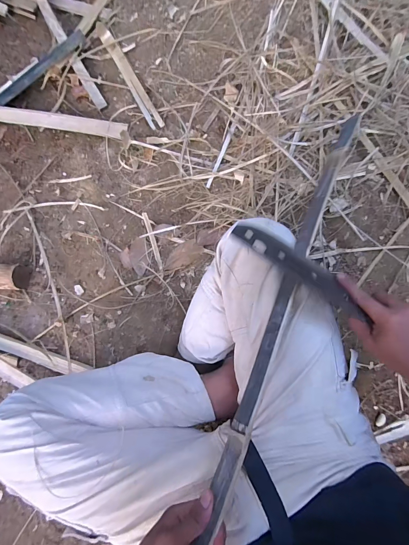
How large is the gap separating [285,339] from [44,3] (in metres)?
1.011

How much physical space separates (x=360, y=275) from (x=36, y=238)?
775 mm

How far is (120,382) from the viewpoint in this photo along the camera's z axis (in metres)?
0.481

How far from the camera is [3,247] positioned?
72.8 centimetres

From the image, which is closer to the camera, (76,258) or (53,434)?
(53,434)

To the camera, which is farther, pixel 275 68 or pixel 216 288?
pixel 275 68

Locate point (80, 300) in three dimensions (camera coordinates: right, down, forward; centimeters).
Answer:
(-30.5, 6.9, 69.7)

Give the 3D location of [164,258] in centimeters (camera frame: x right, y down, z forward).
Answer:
(-9.4, -3.3, 67.8)

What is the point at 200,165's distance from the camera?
0.676 meters

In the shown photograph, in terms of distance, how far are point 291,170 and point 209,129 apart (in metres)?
0.224

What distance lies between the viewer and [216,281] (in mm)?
494

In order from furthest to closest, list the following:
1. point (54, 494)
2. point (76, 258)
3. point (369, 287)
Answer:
1. point (76, 258)
2. point (369, 287)
3. point (54, 494)

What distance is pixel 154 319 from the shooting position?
666mm

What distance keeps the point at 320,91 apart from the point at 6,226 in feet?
2.715

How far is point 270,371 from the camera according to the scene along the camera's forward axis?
40.3 cm

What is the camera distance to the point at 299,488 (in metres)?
0.335

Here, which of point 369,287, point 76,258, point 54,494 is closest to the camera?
point 54,494

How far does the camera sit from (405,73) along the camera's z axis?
23.72 inches

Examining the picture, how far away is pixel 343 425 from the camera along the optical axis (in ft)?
1.221

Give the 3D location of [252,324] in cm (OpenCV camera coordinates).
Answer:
(7.3, 7.9, 43.2)

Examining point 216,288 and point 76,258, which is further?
point 76,258

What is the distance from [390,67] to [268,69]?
259 millimetres

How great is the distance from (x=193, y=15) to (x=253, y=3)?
149mm
